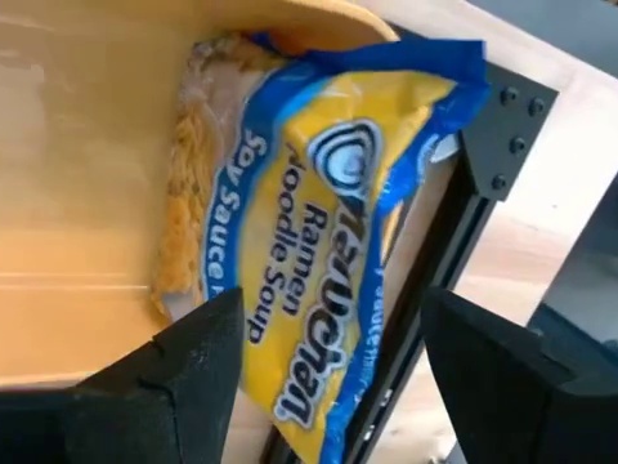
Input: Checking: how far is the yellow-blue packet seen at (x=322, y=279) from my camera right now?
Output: 11.6 cm
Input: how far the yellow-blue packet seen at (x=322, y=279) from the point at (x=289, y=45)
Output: 7.3 cm
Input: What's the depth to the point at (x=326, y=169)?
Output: 10.4 cm
